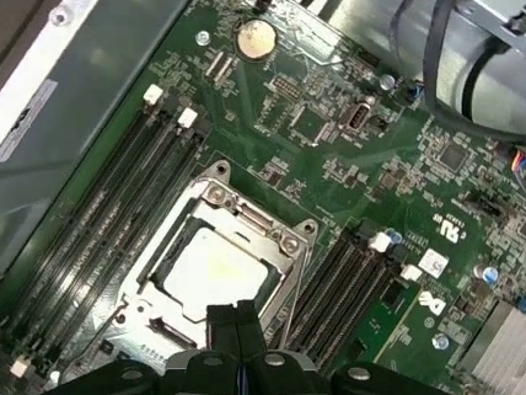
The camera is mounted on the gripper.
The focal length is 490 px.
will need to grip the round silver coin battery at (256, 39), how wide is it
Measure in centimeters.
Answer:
2.2 centimeters
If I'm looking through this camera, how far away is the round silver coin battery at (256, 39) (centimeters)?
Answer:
25.3 centimeters
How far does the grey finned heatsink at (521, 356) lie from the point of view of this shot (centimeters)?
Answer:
24.8 centimeters
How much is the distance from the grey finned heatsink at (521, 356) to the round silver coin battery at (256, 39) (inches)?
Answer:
8.4 inches
